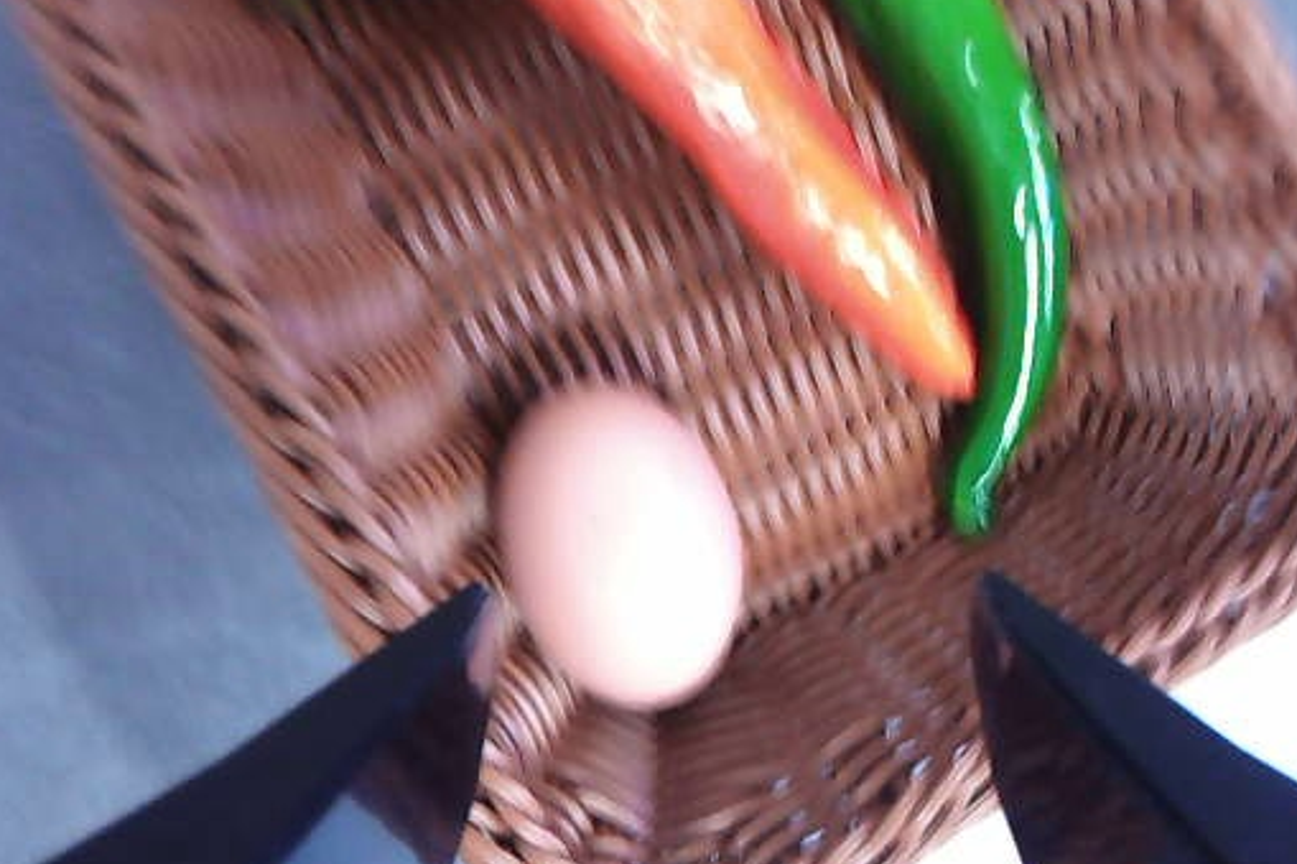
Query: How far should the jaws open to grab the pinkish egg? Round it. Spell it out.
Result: Four centimetres
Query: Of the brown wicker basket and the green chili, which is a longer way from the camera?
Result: The green chili
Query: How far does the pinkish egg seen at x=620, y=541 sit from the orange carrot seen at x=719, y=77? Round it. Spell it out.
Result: Nine centimetres
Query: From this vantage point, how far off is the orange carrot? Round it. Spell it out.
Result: Twenty-three centimetres
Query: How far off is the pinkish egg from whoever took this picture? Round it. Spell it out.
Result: Twenty-one centimetres
